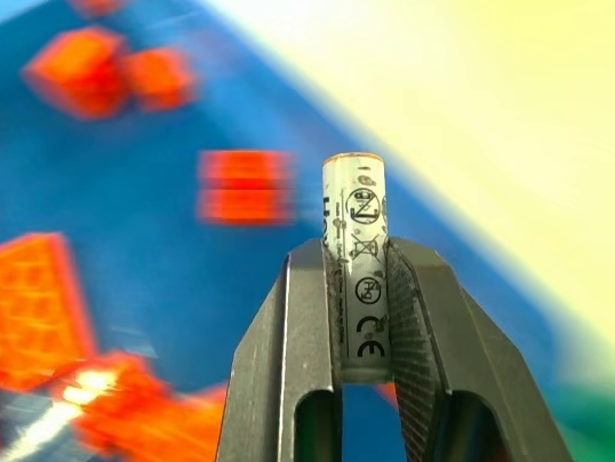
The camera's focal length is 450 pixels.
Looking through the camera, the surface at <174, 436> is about 15.3 centimeters away.
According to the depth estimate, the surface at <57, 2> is 26.4 centimeters from the camera.
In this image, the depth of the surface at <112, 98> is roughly 23.4 centimeters.
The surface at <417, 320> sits 7.0 centimeters from the camera.
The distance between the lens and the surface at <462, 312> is 6.9 centimeters.
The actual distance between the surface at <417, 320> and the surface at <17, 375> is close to 16.8 centimeters.
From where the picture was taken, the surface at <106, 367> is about 17.1 centimeters away.
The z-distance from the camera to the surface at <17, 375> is 16.9 centimeters.
